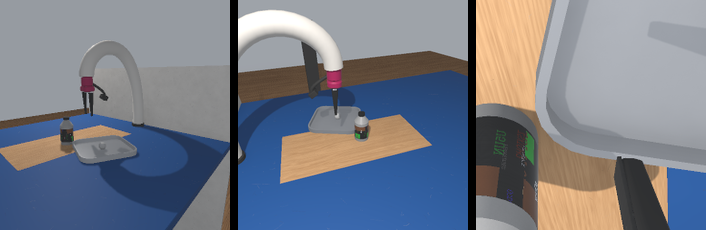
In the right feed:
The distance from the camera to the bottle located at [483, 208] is 19.5 centimetres.
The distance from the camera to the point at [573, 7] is 22.5 centimetres.
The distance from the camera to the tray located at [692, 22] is 24.1 centimetres.
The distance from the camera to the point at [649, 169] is 32.2 centimetres.
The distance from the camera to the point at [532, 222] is 21.4 centimetres.
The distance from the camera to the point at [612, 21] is 23.4 centimetres.
